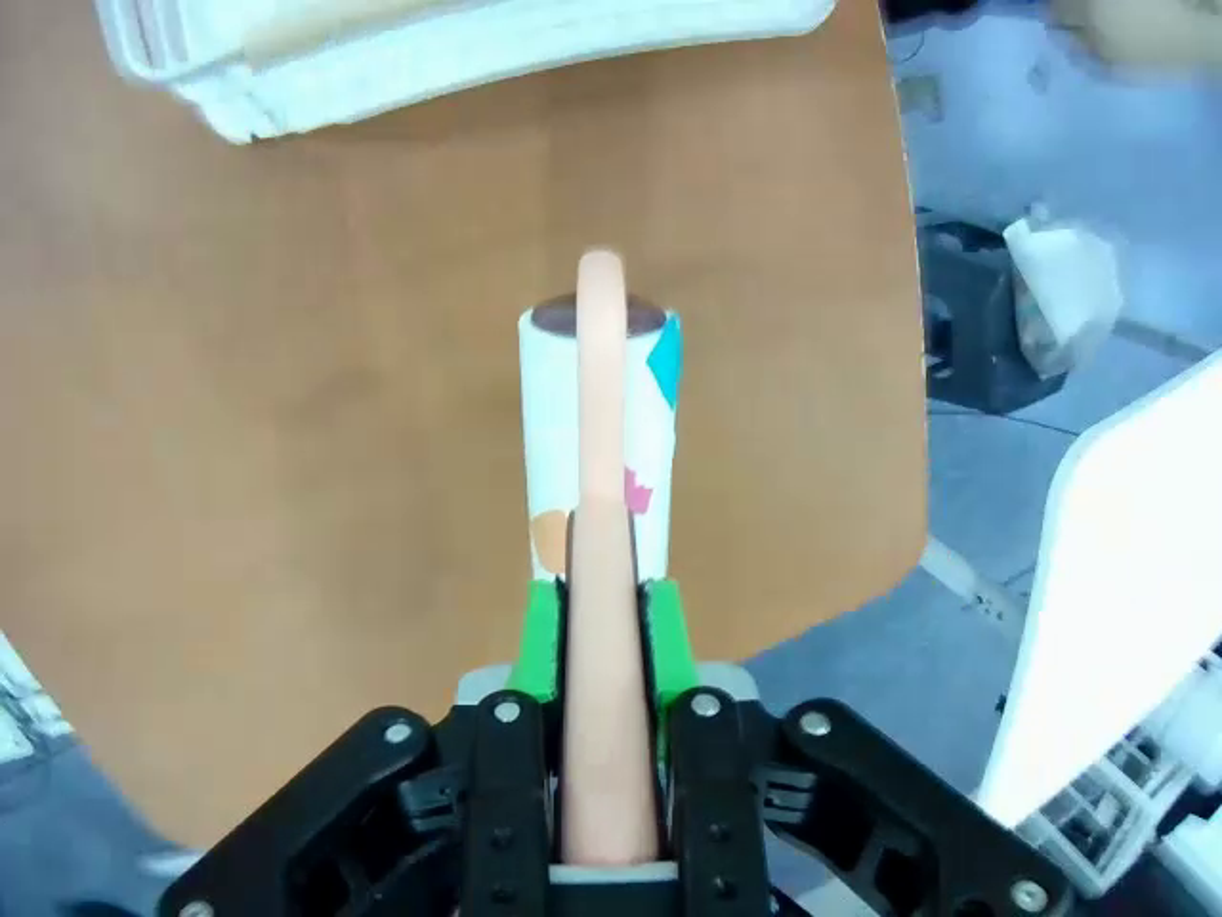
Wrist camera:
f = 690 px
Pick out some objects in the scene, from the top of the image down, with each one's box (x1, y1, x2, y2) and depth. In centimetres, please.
1. white plastic basket: [95, 0, 834, 143], 23.5 cm
2. white plastic bag: [1002, 212, 1123, 378], 84.2 cm
3. white paper cup: [517, 296, 682, 581], 18.8 cm
4. white chair: [978, 355, 1222, 892], 54.1 cm

